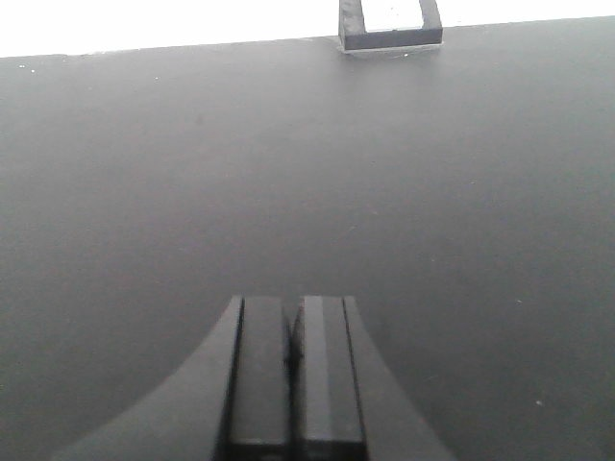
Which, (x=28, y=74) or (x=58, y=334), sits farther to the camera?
(x=28, y=74)

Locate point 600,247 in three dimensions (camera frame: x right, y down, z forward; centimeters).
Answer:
(21.6, 2.7, 34.0)

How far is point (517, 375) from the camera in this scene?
10.23 inches

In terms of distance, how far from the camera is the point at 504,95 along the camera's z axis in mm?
557

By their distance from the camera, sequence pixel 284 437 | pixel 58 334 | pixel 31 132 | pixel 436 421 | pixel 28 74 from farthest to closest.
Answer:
pixel 28 74 → pixel 31 132 → pixel 58 334 → pixel 436 421 → pixel 284 437

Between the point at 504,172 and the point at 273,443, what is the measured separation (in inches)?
15.11

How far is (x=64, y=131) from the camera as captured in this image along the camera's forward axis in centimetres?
58.5

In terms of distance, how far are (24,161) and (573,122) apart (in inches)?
22.97

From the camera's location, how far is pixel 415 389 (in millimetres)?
264

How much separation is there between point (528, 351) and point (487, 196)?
0.139 meters

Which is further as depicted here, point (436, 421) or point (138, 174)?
point (138, 174)

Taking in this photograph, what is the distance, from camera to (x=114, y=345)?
29.5 centimetres

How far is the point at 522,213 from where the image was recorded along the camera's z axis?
0.351m

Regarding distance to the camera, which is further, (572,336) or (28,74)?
(28,74)

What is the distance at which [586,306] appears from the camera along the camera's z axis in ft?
0.983

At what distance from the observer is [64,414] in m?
0.249

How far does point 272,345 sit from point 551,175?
1.241ft

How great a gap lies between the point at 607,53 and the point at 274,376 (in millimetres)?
760

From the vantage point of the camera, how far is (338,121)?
529 millimetres

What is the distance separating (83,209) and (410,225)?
0.286 meters

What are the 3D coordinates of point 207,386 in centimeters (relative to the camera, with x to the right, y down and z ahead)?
(-1.5, 3.0, 8.1)

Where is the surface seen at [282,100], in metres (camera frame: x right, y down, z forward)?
(-0.018, -0.136, 0.590)

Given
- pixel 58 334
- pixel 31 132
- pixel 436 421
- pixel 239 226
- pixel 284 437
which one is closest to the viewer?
pixel 284 437
